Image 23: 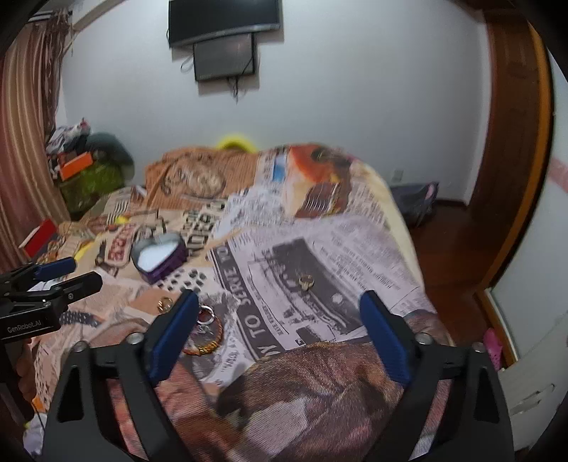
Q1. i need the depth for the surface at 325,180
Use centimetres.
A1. 63.1 cm

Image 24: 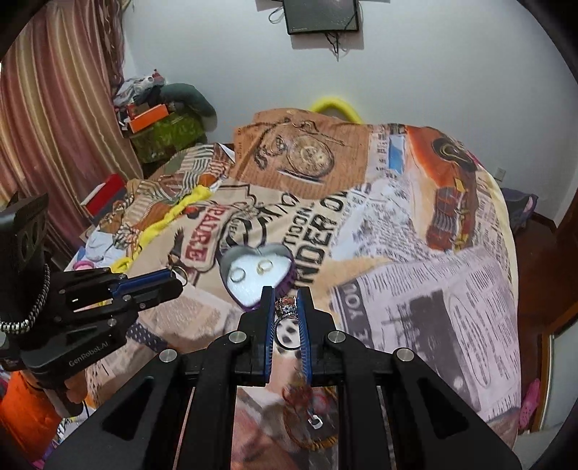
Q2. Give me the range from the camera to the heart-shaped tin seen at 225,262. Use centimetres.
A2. 30.8 cm

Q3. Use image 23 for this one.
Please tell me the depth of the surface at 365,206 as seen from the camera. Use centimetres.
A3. 49.7 cm

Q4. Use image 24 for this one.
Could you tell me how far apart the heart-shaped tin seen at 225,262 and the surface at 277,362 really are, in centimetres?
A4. 16.2 cm

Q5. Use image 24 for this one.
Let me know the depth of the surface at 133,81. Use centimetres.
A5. 120.6 cm

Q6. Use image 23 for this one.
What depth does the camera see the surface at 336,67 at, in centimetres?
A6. 105.7 cm

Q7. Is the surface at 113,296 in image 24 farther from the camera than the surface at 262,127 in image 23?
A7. No

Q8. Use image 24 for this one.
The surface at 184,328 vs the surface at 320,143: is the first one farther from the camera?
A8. No

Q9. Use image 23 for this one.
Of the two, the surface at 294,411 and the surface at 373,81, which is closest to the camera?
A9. The surface at 294,411

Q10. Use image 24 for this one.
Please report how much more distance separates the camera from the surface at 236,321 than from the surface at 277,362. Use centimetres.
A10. 8.0 cm

